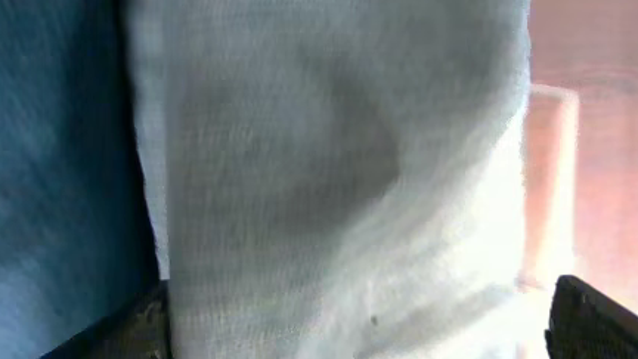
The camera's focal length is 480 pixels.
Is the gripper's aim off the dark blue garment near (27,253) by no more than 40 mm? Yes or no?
no
